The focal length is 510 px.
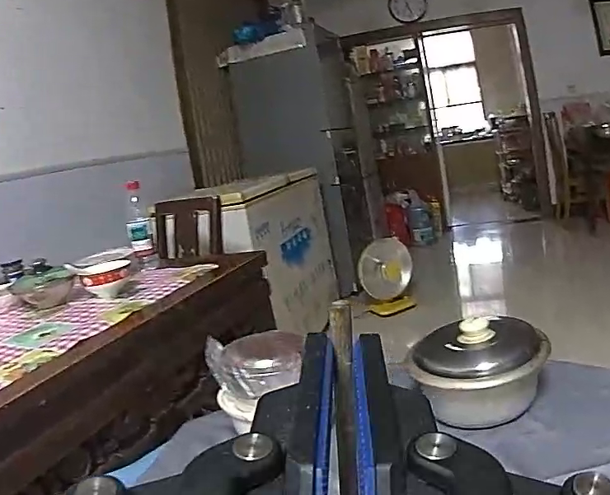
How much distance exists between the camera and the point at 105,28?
215.5cm

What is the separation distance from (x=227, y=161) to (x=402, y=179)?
7.165 feet

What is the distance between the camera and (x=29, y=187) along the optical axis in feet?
5.658

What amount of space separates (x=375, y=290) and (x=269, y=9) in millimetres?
2742

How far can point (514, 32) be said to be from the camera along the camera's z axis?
417.9 centimetres

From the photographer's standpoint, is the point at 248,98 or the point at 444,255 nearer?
the point at 248,98

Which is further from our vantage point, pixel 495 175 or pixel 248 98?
pixel 495 175

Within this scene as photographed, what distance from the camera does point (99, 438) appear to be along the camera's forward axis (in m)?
0.689

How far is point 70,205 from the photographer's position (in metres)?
1.937

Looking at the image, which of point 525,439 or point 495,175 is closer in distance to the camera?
point 525,439

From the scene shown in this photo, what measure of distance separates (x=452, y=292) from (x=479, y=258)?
0.757 meters

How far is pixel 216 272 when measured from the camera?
43.13 inches

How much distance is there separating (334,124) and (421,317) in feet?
4.485

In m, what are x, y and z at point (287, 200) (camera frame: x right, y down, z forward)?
(-0.087, -0.228, 2.466)

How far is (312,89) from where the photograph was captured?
3092 millimetres

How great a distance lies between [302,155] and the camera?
321.0 centimetres

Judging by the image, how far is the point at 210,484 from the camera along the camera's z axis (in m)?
0.072

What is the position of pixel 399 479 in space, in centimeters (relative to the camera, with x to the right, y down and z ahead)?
(1.5, 3.9, 7.7)

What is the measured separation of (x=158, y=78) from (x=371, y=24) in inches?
109.76

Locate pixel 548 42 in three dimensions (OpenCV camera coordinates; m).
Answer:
(2.275, -1.909, 4.078)

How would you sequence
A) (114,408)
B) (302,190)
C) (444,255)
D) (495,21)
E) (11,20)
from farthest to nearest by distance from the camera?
(495,21)
(444,255)
(302,190)
(11,20)
(114,408)

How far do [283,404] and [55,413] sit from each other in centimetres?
65.3

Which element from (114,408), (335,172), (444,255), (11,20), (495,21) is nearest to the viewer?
(114,408)
